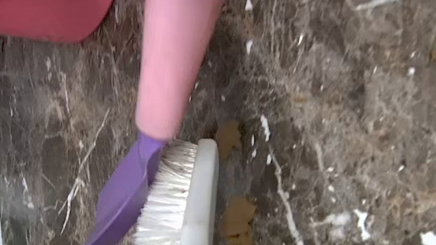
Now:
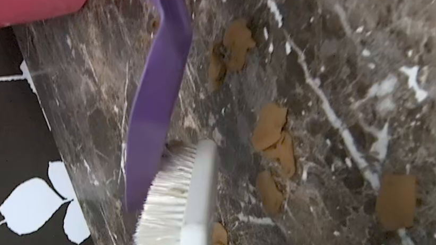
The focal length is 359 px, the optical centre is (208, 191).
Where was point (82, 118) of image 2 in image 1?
[37, 138]
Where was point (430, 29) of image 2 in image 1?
[382, 191]
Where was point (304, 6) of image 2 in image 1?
[290, 134]
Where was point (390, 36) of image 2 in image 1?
[351, 183]
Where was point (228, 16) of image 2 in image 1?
[222, 113]
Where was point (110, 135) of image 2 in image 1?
[65, 166]
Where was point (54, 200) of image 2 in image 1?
out of view
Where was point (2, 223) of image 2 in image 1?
out of view
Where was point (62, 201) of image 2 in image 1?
out of view
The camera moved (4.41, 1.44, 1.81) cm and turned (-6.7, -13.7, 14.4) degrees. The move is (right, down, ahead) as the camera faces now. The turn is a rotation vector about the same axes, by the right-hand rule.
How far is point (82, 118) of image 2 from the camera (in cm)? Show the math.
Match in image 1: (37, 138)
Lens distortion: small, but non-square pixels can throw off triangulation
Estimated depth ≈ 47.4 cm
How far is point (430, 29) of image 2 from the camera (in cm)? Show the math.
Match in image 1: (382, 191)
Lens distortion: small, but non-square pixels can throw off triangulation
Estimated depth ≈ 16.7 cm
